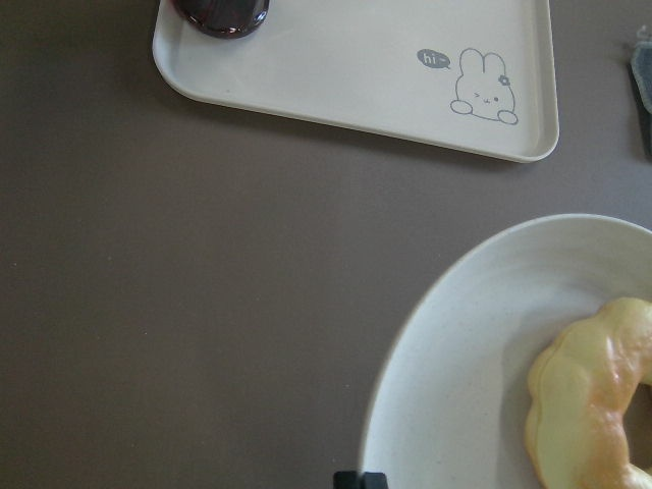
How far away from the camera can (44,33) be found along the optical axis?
0.981 feet

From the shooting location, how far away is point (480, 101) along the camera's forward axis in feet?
1.236

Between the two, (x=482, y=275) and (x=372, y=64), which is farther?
(x=372, y=64)

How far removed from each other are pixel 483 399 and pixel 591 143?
306mm

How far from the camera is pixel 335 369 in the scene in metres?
0.299

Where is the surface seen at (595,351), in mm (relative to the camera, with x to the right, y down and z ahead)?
(103, 40, 181)

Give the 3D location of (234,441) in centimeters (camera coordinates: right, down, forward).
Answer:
(-5.3, 11.2, 27.4)

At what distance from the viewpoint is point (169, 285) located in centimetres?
28.4

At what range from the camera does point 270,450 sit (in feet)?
0.912

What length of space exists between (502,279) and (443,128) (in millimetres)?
201

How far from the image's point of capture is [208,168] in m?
0.307

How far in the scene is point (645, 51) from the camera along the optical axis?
0.436 metres

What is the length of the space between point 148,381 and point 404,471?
16.1 cm

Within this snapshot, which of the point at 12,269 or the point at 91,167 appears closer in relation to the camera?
the point at 12,269

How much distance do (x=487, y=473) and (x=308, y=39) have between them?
0.301m

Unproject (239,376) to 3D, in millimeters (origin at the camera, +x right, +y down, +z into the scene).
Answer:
(-52, 77, 283)

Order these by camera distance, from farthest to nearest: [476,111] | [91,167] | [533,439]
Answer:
[476,111] > [91,167] > [533,439]

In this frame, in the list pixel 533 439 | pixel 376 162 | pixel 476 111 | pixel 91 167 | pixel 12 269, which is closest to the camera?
pixel 533 439

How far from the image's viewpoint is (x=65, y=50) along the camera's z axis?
300 mm

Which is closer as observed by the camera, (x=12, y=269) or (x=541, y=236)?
(x=541, y=236)

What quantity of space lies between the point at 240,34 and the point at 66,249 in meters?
0.182

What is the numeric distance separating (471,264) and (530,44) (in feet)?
1.031

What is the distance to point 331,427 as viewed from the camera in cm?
29.0
